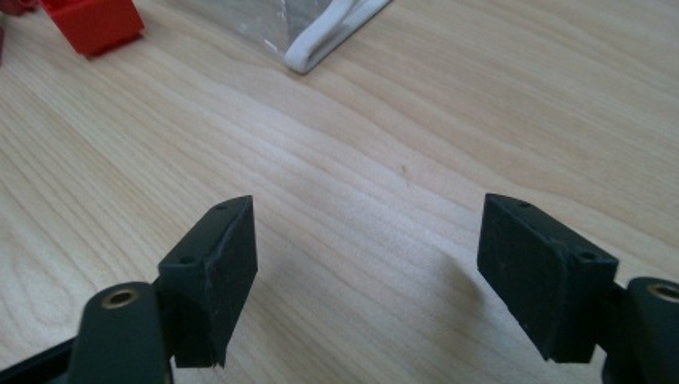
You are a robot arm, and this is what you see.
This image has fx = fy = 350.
Input: How much extra distance from the camera does the spot at pixel column 615, row 36 have compared with the spot at pixel column 346, row 152, in m? Just the number.
Output: 0.039
Input: Camera-to-spot at pixel column 236, row 63 range, in m? Just the number.
Output: 0.159
Input: If I'm looking through this camera, how far away is the red block at column 92, row 24, in m? Just the number.
Output: 0.149
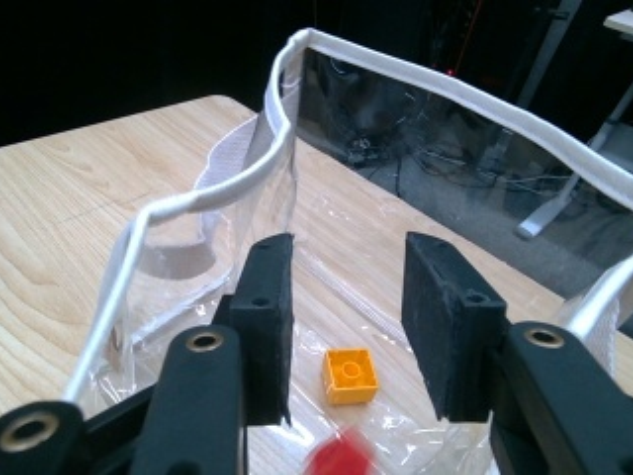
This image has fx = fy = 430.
Input: Camera-to-blurred red brick at column 337, row 456 range, in m? Just the number.
Output: 0.265
Input: If I'm looking through this camera, how far away is the orange brick at column 351, row 379, in m? Just the number.
Output: 0.288
